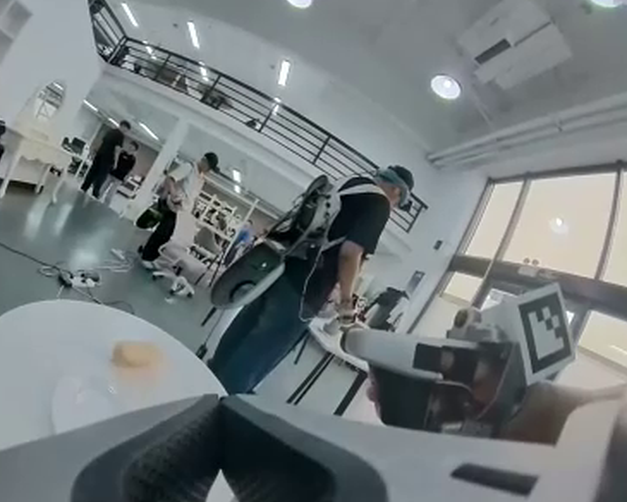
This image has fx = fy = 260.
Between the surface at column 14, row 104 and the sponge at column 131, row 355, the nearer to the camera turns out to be the sponge at column 131, row 355.
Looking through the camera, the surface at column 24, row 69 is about one hundred twenty-six centimetres away.
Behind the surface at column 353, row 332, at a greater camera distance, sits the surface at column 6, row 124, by one hundred ten centimetres.
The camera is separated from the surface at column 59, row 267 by one hundred thirty-six centimetres.
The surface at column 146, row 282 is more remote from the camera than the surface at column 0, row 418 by two hundred sixteen centimetres.
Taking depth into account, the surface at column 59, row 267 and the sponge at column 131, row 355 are one hundred eighty-nine centimetres apart.
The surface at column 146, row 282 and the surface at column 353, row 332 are two hundred sixty-nine centimetres apart.
